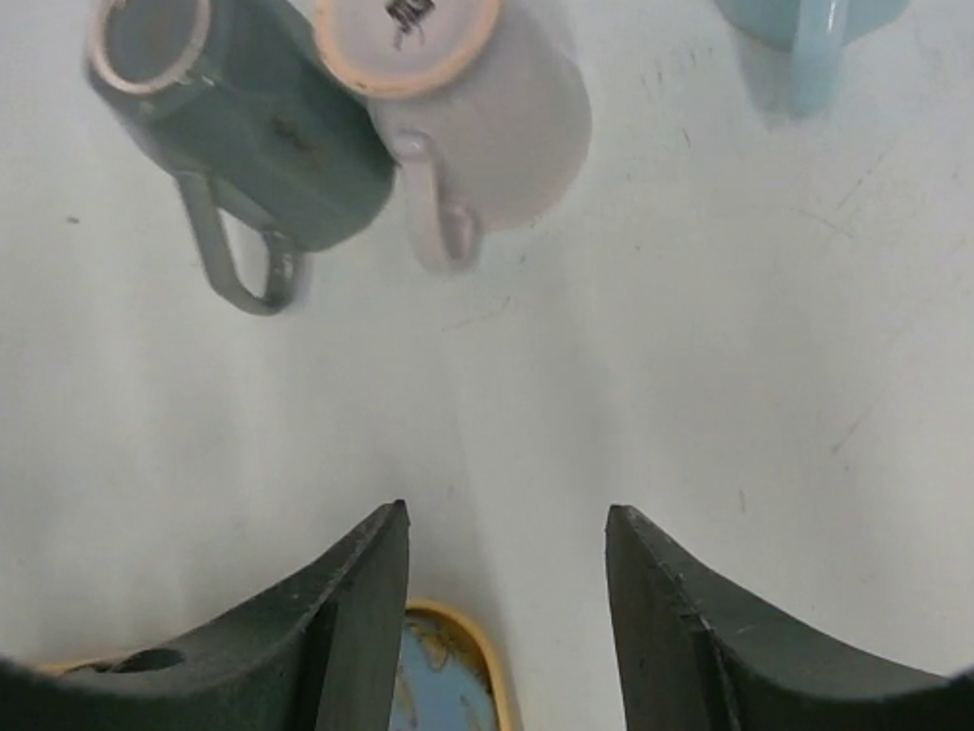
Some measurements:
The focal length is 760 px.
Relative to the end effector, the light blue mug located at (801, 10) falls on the right.
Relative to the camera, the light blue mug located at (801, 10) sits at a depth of 240 millimeters.
